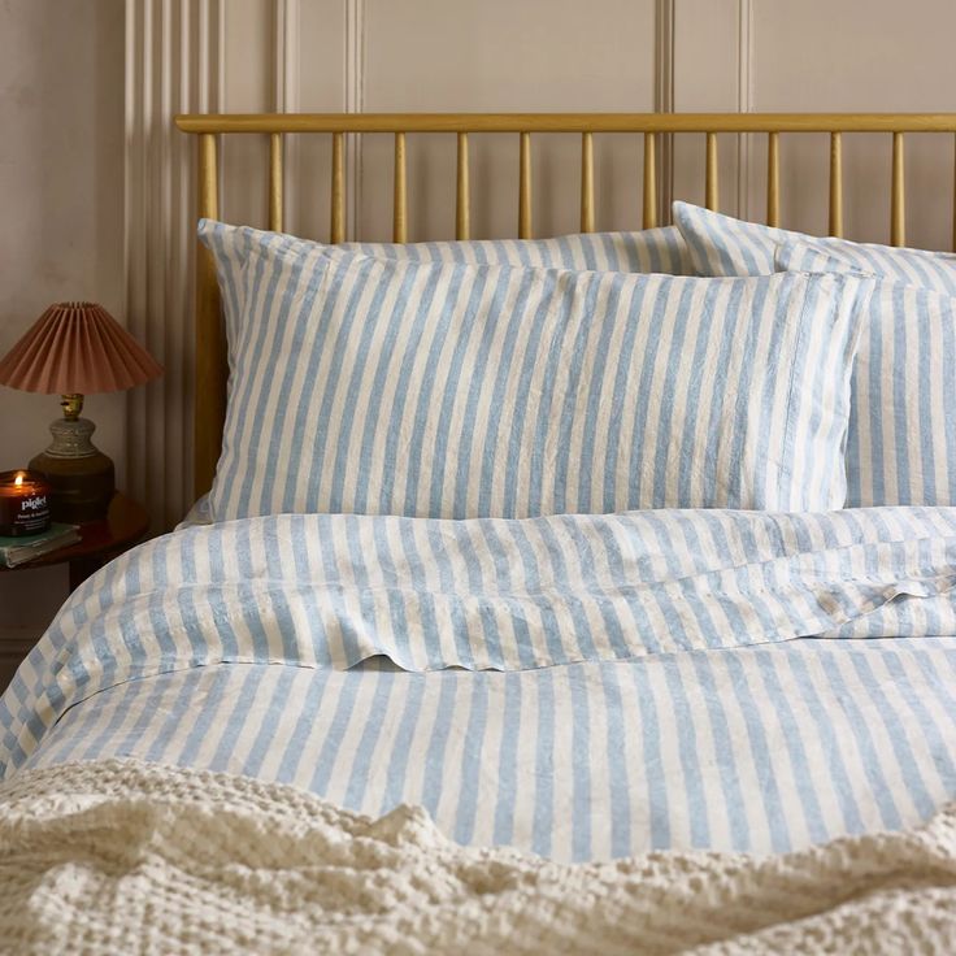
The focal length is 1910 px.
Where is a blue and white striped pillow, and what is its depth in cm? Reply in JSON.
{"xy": [529, 391], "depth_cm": 212.0}
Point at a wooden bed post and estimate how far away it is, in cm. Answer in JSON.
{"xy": [208, 335], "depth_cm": 249.8}
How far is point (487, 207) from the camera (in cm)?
257.1
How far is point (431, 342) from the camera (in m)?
2.152
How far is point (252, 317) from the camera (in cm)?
225.4
